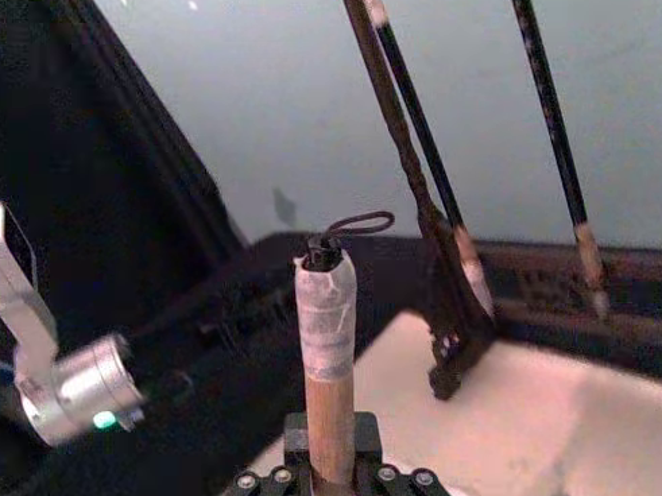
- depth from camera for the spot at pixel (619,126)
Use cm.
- 43.3 centimeters.
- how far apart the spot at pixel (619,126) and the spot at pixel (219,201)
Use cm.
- 74.1 centimeters.
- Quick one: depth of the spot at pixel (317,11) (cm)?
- 57.8 centimeters.
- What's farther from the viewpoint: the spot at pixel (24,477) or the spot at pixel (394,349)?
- The spot at pixel (394,349).
